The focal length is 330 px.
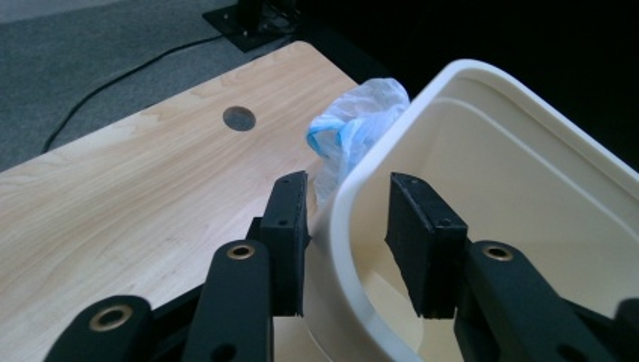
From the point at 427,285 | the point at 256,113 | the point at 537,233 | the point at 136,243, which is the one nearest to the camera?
the point at 427,285

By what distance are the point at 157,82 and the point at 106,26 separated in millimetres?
362

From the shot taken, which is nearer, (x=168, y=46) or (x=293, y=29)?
(x=168, y=46)

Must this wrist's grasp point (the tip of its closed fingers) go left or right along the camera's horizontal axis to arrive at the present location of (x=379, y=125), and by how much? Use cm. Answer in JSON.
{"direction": "right", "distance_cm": 5.4}

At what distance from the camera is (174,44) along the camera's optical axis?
4.687ft

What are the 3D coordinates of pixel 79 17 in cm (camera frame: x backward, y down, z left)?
(-133.7, -67.5, 99.0)

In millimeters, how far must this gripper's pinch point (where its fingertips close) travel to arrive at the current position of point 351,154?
229

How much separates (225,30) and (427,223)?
1.722 metres

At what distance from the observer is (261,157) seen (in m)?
0.469

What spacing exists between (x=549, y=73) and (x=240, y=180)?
108.3 cm

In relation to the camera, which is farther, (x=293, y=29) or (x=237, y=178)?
(x=293, y=29)

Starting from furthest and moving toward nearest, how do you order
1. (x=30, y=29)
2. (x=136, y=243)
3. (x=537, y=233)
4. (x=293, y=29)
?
(x=293, y=29), (x=30, y=29), (x=136, y=243), (x=537, y=233)

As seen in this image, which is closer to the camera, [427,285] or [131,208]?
[427,285]

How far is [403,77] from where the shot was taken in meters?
1.387

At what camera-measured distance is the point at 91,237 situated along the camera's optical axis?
13.53 inches

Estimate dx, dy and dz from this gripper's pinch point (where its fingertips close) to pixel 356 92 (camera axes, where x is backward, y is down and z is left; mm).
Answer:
(-287, -116, -36)

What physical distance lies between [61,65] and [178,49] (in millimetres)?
434

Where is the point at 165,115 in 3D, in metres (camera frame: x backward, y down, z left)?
(-0.453, -0.091, 0.214)

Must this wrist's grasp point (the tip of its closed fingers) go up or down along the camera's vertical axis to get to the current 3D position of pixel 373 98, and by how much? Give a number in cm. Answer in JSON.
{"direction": "up", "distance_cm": 10.6}

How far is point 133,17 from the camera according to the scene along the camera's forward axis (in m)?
1.438

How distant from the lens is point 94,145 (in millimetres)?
398

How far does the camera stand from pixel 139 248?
13.94 inches

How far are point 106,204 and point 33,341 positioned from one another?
0.460 feet

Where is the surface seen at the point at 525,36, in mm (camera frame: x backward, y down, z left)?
(-1021, -454, -648)

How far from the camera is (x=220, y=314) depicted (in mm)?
53

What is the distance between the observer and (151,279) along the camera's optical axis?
0.342m

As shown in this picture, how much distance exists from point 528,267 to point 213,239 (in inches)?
14.37
